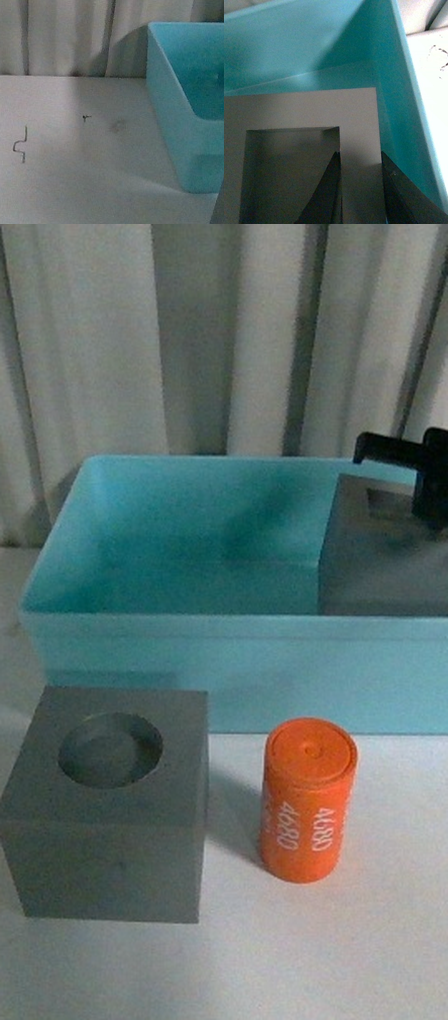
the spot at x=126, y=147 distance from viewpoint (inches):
20.0
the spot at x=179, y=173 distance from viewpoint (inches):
18.1
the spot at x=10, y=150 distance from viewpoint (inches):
19.1
